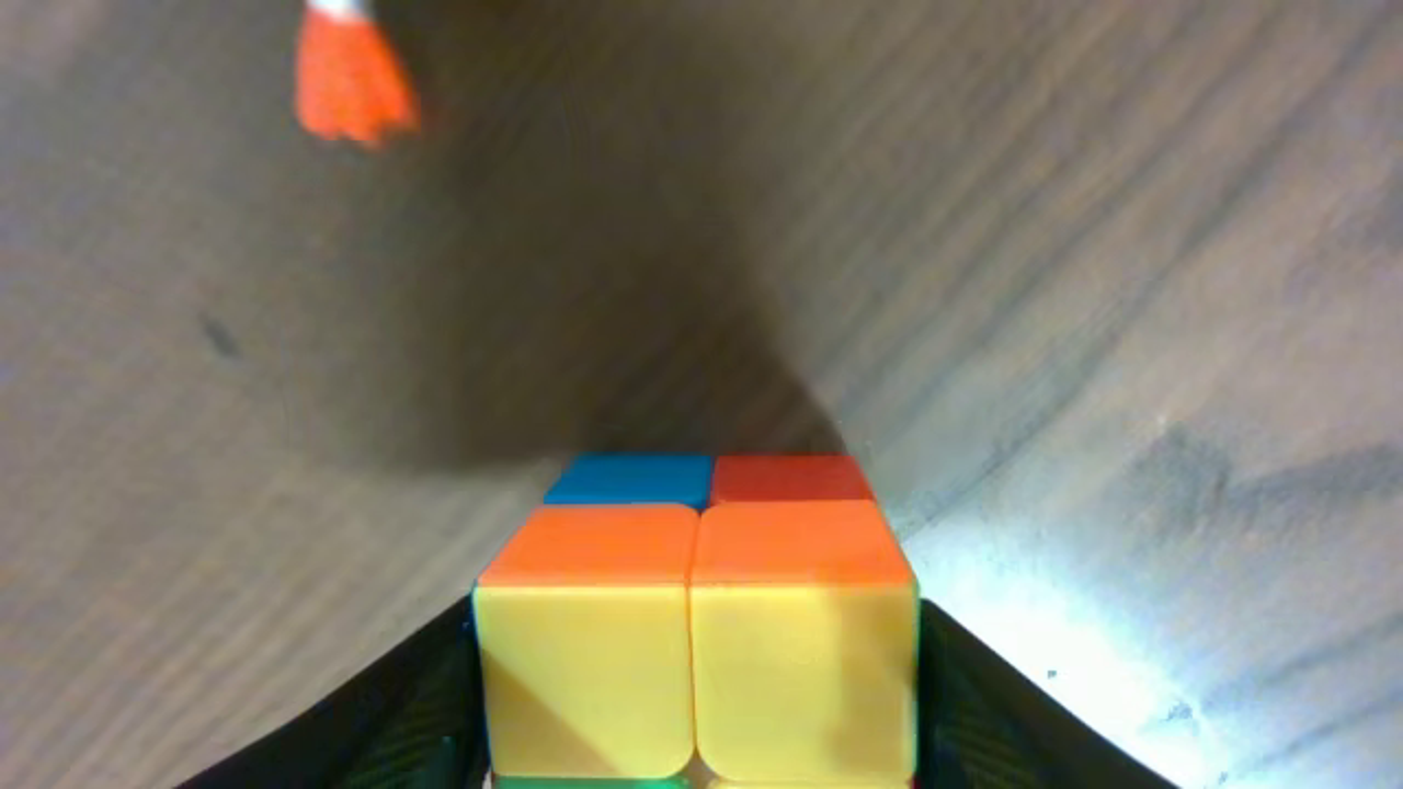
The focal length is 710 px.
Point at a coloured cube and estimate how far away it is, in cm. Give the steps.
Pixel: (606, 478)
Edge pixels: (563, 476), (710, 483)
Apparent size = sqrt((710 - 563)^2 + (483 - 476)^2) = 147 px
Real size: about 2.4 cm
Depth = focal length * real size / apparent size = 710 * 2.4 / 147 = 11.6 cm
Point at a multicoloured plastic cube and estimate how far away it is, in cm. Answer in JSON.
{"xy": [693, 599], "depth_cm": 7.6}
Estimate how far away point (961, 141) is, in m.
0.115
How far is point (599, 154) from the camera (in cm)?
12.0
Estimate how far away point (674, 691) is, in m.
0.078
